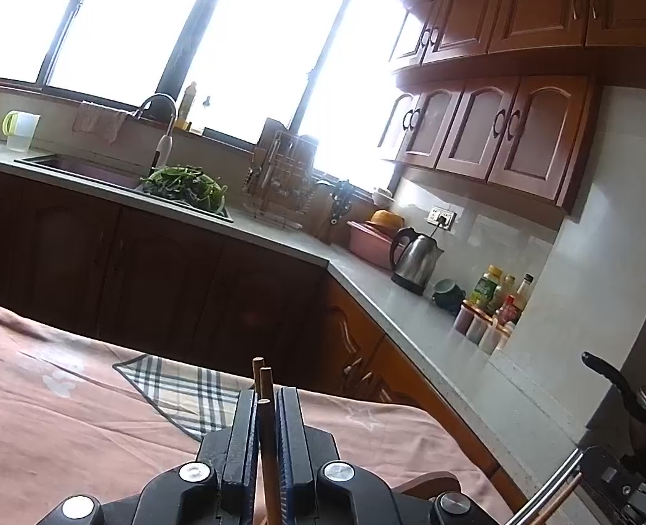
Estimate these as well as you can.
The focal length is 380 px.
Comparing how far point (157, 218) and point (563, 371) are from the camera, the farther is point (157, 218).
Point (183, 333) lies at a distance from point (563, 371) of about 118 cm.
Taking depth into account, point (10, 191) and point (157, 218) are 52 cm apart.
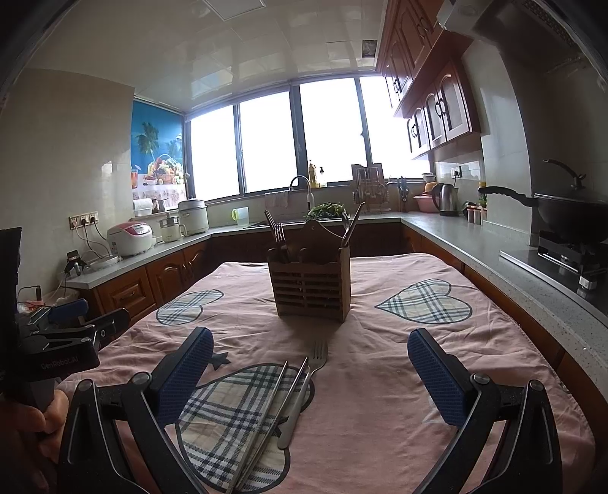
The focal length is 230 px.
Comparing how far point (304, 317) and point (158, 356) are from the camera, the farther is point (304, 317).
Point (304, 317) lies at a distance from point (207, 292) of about 33 cm.
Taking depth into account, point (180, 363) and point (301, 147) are 240 cm apart.
